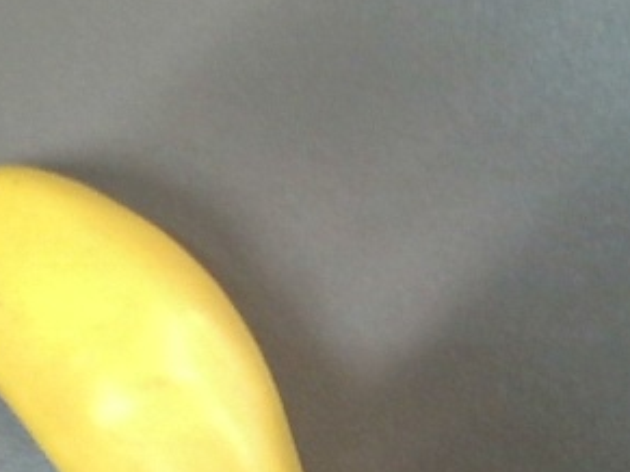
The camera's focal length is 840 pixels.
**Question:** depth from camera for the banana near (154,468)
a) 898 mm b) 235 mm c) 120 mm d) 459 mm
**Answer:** c

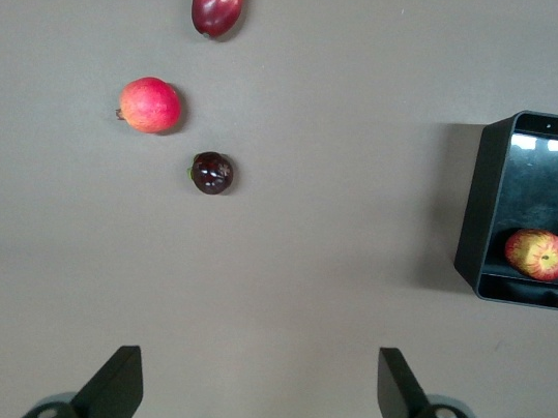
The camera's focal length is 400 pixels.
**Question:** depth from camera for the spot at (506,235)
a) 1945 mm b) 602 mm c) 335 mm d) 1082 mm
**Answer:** b

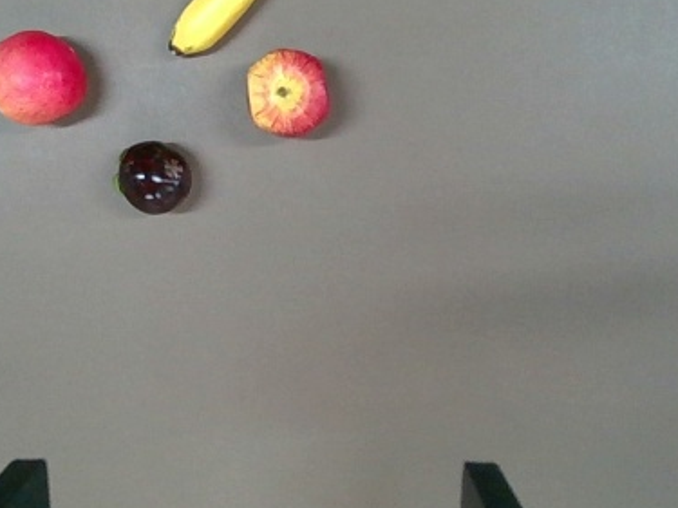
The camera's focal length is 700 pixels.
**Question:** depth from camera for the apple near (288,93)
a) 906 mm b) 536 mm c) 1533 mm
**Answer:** b

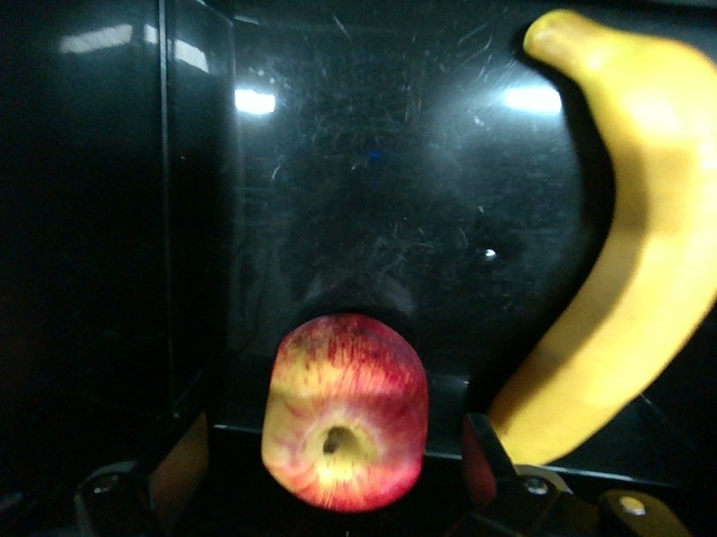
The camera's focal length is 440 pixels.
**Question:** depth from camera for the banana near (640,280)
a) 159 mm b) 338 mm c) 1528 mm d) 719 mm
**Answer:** a

